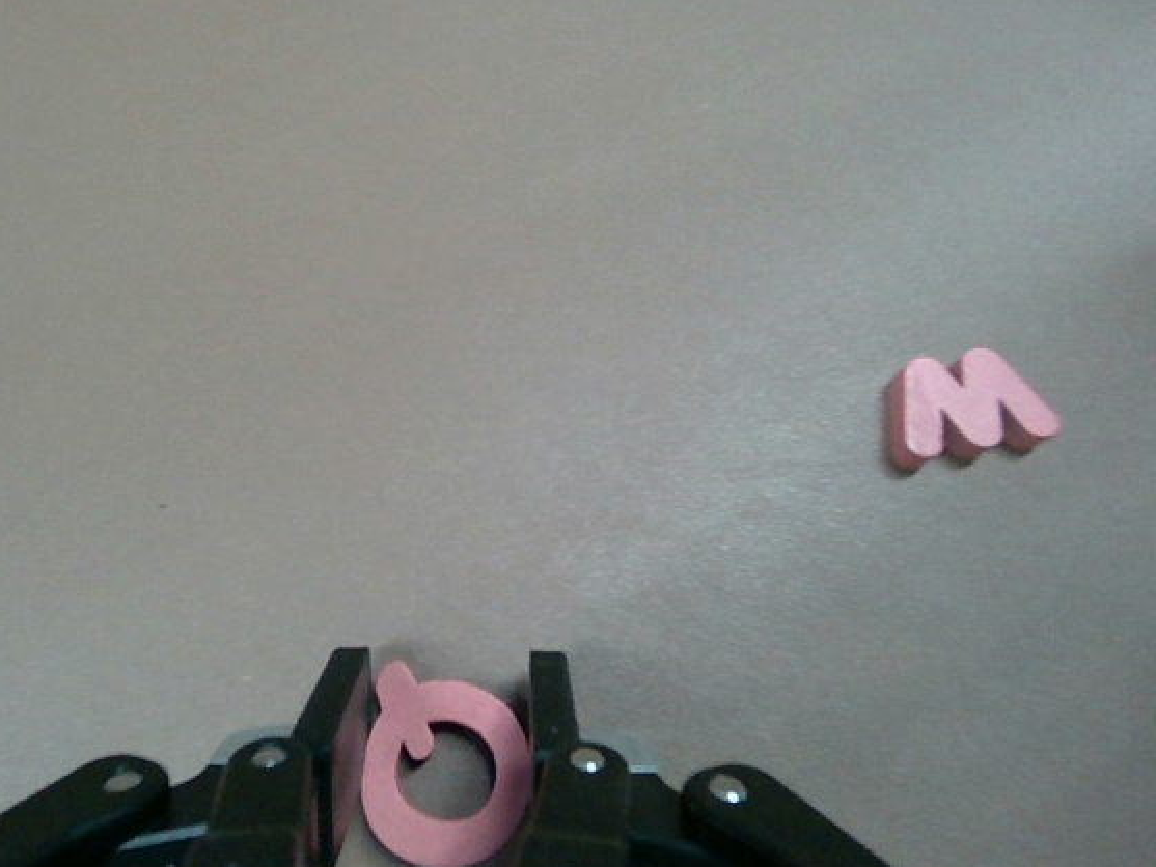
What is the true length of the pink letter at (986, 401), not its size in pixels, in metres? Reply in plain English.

Measured along its longest side, the pink letter at (986, 401) is about 0.035 m.

